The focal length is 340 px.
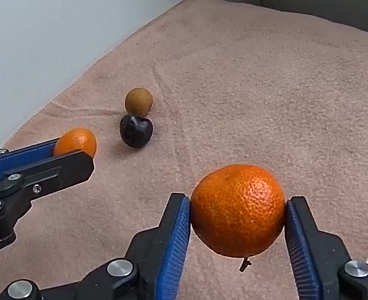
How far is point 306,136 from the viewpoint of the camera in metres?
0.23

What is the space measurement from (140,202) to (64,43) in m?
0.20

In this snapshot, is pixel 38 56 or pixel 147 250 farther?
pixel 38 56

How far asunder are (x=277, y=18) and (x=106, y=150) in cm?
22.0

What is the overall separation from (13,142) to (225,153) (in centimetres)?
22.7

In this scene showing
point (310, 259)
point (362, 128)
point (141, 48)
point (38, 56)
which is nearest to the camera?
point (310, 259)

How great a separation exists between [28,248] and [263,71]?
24.8 cm

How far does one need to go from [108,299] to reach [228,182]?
6.3 centimetres

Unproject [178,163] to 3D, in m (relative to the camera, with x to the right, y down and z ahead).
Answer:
(-0.005, 0.010, 0.250)

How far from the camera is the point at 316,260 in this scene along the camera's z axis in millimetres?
81

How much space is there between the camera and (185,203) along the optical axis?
0.394 ft

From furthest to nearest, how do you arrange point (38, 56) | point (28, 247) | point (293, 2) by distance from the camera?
point (293, 2)
point (38, 56)
point (28, 247)

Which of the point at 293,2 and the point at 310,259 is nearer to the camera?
the point at 310,259

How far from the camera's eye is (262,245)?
0.12 meters

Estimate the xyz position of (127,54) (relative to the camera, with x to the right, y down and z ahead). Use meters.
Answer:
(-0.066, -0.106, 0.369)

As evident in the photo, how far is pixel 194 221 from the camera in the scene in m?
0.12

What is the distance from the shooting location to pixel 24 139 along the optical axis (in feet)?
1.07

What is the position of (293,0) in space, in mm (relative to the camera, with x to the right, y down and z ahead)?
(168, -234, 469)

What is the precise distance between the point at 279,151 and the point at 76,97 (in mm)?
224

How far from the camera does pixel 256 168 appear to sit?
0.12 metres

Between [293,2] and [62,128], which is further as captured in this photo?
[293,2]

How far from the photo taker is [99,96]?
336 mm

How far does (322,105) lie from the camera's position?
238 millimetres
